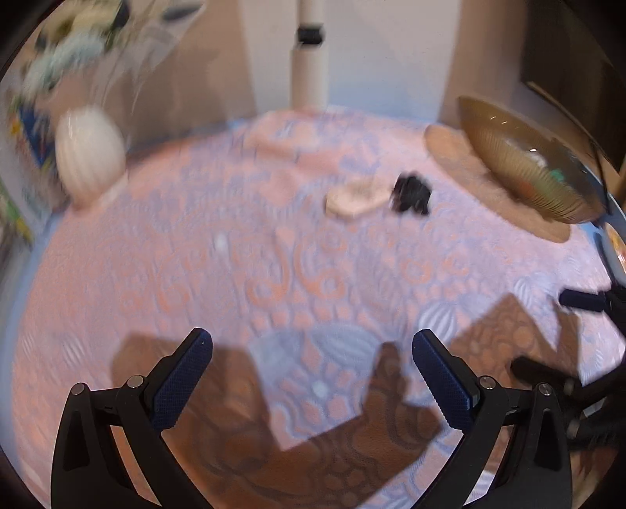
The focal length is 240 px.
Okay, how far behind pixel (355, 384) does pixel (197, 309) sit?
0.023 metres.
How much further away from here is pixel (196, 95) than pixel (341, 273)?
0.131 metres.
I'd like to know which is nearer the camera: pixel (129, 199) or pixel (305, 269).
Pixel (305, 269).
Pixel (197, 309) is how far from pixel (341, 273)?
0.092 metres.
